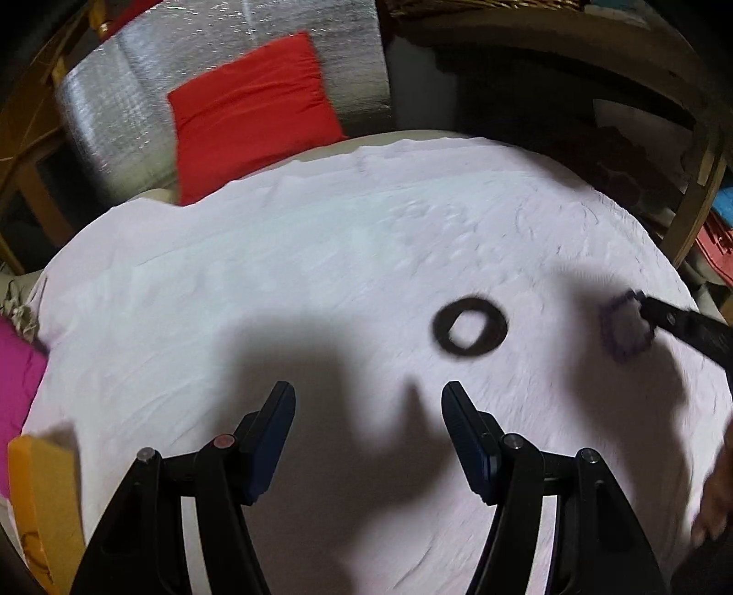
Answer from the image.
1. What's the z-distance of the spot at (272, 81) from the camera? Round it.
46 centimetres
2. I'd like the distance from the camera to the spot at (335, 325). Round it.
19 centimetres
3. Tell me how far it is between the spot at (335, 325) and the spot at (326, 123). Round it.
54 centimetres
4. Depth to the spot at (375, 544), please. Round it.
11 centimetres
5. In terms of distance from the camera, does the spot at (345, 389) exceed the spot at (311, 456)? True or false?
True
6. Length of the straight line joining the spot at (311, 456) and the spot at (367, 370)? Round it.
6 centimetres
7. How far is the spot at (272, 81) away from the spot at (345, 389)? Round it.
69 centimetres
